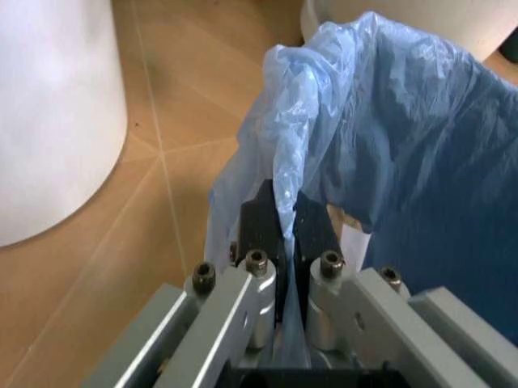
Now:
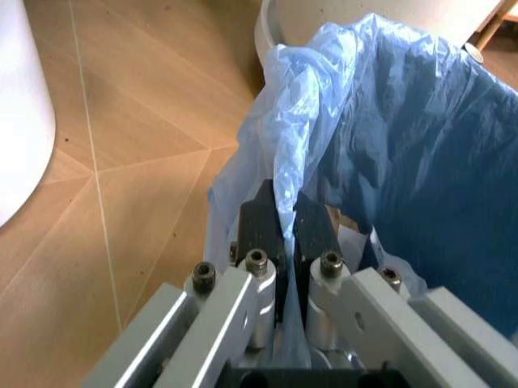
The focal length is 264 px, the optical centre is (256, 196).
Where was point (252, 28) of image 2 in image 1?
[295, 17]
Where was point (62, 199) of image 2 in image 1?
[136, 176]
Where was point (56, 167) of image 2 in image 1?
[129, 149]
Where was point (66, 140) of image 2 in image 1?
[137, 125]
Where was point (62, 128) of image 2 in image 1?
[133, 115]
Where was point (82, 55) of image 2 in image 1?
[146, 51]
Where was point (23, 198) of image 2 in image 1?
[107, 174]
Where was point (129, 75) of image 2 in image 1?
[186, 67]
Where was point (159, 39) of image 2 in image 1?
[210, 32]
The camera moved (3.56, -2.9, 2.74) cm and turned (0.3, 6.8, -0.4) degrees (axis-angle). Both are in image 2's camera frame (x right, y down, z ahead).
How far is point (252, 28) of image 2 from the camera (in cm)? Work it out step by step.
Same point in image 1: (295, 17)
Lens distortion: small, but non-square pixels can throw off triangulation
Estimated depth ~ 74.7 cm
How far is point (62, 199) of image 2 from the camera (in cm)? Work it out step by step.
Same point in image 1: (136, 176)
Lens distortion: small
With the camera's turn undone = (136, 176) rotated by (-0.3, -6.8, 0.4) degrees = (96, 175)
Disparity in x = 96 - 62 = 34 px
Pixels from centre = 96 - 256 = -160 px
Depth = (focal length * move right - pixels from centre * move ahead) / disparity = (264 * 3.56 - (-160) * 2.74) / 34 = (939.84 - (-438.4)) / 34 = 1378.24 / 34 = 40.5 cm
